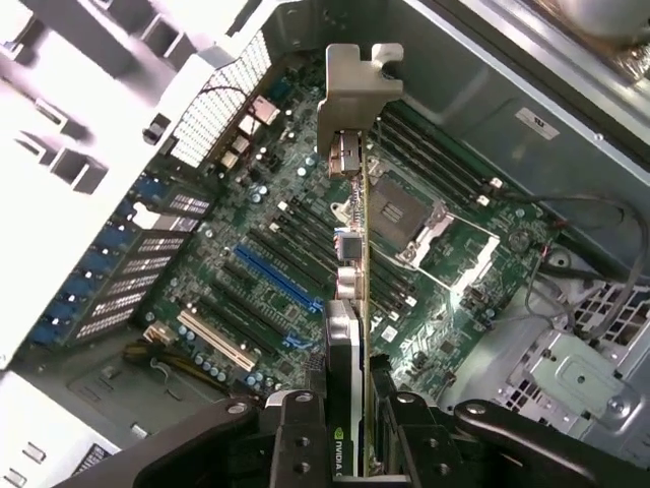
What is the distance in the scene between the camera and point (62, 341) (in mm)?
284

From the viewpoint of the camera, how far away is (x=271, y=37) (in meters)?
0.305

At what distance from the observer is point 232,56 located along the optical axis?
251 millimetres

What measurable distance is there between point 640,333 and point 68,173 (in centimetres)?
51.7

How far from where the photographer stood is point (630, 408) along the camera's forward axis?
1.029ft

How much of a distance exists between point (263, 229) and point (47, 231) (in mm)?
227

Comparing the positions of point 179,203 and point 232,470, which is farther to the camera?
point 179,203

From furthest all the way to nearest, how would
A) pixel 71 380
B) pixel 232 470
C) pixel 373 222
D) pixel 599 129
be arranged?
pixel 373 222 > pixel 71 380 > pixel 599 129 > pixel 232 470

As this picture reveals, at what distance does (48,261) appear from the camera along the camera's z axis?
0.792ft

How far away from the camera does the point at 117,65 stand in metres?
0.390

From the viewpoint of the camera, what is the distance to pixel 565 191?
0.328m

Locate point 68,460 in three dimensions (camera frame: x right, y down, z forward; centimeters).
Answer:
(-16.0, 13.2, 24.7)

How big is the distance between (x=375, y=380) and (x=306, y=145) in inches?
11.59

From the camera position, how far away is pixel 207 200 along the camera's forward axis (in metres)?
0.367

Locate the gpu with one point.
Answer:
[355,113]

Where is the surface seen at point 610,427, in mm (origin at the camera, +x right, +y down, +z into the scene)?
(228, 142, 314)

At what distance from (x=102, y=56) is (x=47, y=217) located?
0.558ft

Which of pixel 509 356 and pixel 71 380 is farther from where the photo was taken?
pixel 509 356
